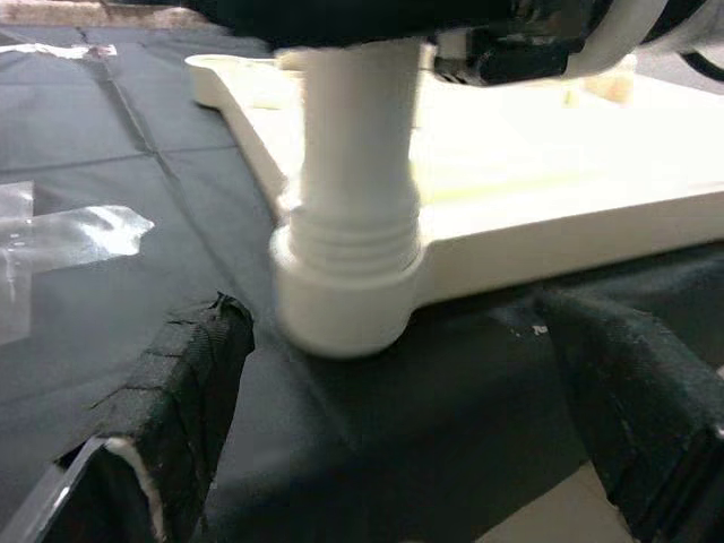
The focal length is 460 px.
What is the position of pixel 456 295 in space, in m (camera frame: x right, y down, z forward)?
(0.039, 0.012, 0.193)

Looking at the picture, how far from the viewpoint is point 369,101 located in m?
0.118

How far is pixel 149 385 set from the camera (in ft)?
0.215

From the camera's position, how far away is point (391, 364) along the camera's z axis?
0.570 feet

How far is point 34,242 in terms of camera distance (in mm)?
223

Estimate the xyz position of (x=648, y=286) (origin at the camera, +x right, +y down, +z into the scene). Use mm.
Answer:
(130, 9, 208)

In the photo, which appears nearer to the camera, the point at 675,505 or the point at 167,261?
the point at 675,505

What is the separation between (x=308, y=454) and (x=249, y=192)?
185 millimetres

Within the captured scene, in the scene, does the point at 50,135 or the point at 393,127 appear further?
the point at 50,135

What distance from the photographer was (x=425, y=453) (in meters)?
0.161

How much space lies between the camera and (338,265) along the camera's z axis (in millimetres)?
146

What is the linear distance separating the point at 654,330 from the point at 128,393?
8.1 cm

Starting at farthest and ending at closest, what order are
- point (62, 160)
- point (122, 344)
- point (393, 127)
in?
point (62, 160) → point (122, 344) → point (393, 127)

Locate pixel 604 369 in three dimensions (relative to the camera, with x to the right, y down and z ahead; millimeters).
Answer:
(42, 18, 78)

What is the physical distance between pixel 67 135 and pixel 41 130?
0.021 metres

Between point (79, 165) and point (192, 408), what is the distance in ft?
0.961

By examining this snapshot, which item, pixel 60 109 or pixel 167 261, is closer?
pixel 167 261

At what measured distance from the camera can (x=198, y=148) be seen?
0.338m

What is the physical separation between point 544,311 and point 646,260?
6.02 inches

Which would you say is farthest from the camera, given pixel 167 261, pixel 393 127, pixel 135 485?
pixel 167 261

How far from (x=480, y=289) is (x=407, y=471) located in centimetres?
7.9

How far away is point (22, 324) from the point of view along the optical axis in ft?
0.588

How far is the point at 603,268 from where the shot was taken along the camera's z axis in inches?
8.13
